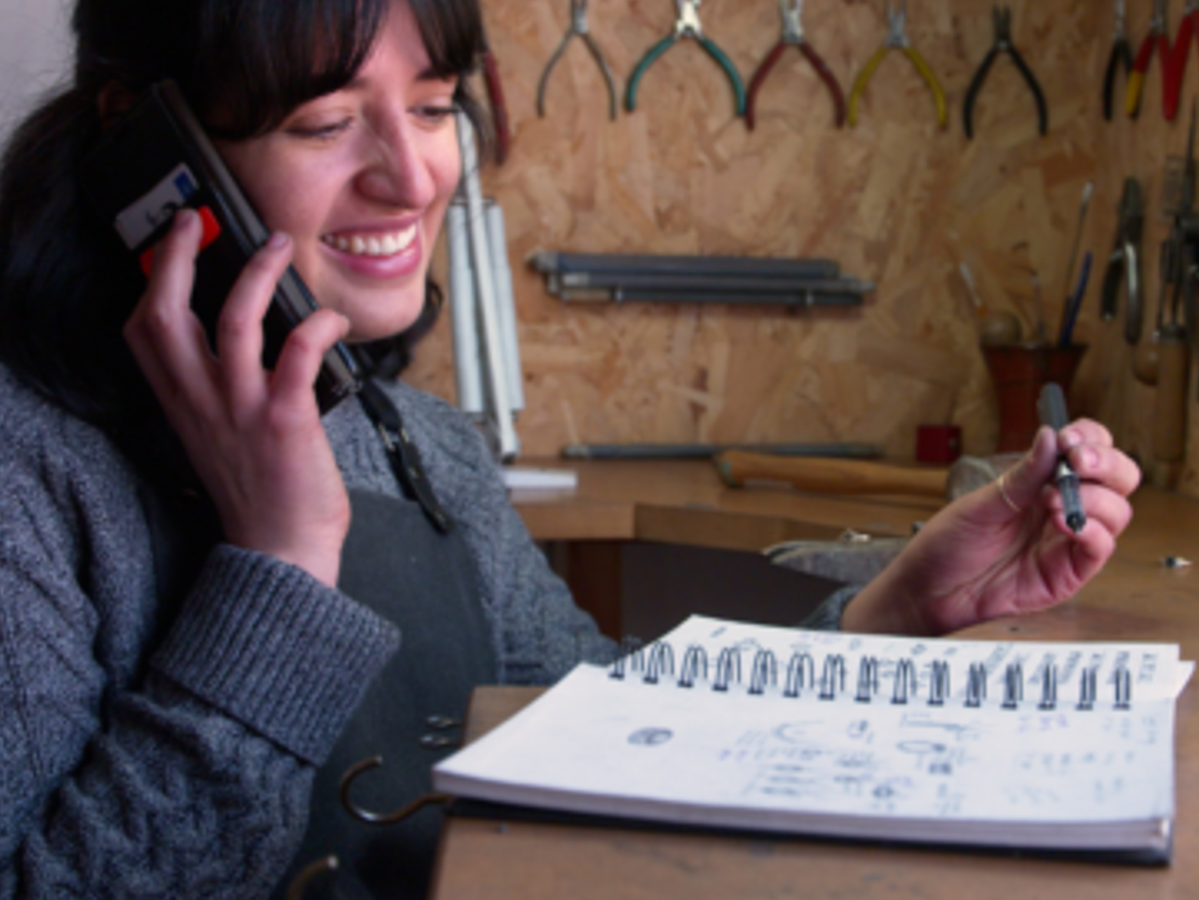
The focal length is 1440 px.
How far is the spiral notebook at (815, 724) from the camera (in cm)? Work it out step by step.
Endpoints: (435, 766), (1175, 814)
True span ≈ 34.1 cm
Span in the image = √((1175 - 435)² + (814 - 766)²) = 742 px
Depth = focal length · true span / span in the image = 1440 · 34.1 / 742 = 66.2 cm
